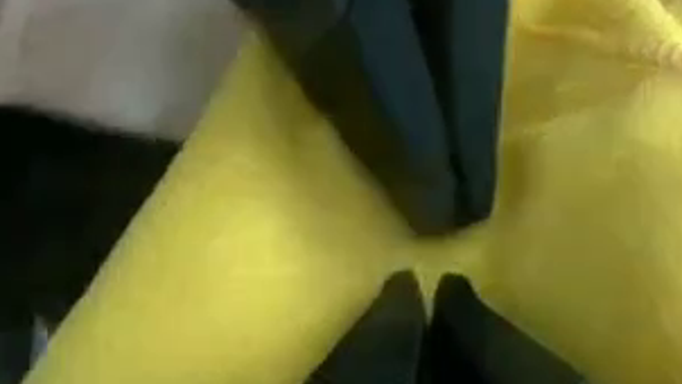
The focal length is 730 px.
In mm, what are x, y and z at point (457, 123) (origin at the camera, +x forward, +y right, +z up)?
(101, 16, 9)

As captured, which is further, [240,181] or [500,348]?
[240,181]

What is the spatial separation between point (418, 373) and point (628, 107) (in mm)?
59

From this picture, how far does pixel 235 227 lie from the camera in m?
0.10

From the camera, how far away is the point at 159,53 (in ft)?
0.43

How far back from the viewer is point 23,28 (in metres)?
0.13

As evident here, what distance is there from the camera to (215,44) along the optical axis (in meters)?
0.13

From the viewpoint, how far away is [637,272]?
10.0 centimetres

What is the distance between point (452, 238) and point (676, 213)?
1.26 inches

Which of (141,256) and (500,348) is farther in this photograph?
(141,256)

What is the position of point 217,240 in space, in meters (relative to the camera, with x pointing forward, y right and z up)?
(0.104, -0.017, -0.007)

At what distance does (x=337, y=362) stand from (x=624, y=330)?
44mm

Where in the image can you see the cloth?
(294, 281)

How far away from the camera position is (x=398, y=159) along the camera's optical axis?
0.332 ft

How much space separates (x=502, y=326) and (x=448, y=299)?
0.42 inches

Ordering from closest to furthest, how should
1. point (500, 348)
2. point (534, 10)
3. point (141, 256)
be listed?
point (500, 348)
point (141, 256)
point (534, 10)

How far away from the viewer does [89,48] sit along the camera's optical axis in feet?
0.42

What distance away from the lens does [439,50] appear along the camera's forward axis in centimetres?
9.9
